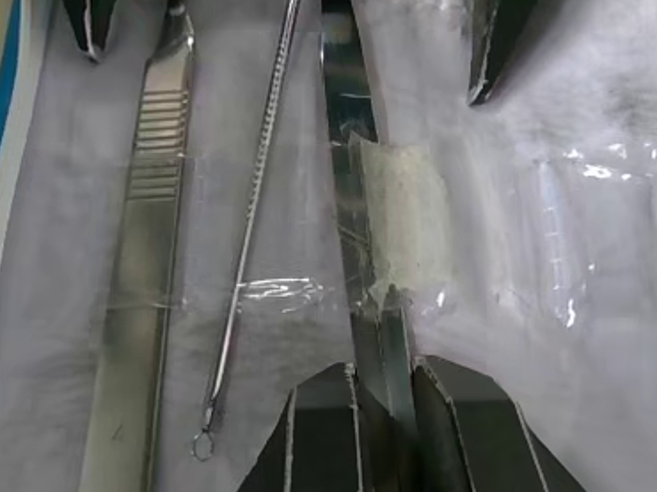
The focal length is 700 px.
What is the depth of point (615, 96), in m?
0.127
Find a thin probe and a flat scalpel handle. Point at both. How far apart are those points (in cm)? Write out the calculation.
Thin probe: pixel (256, 185), depth ≈ 12.5 cm
Flat scalpel handle: pixel (141, 256), depth ≈ 12.2 cm
Gap across the image ≈ 2.4 cm
Depth gap = 12.5 - 12.2 = 0.3 cm
Straight-line distance = √(gap across the image² + depth gap²) = √(2.4² + 0.3²) = 2.4 cm
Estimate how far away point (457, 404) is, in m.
0.078
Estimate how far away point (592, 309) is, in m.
0.116
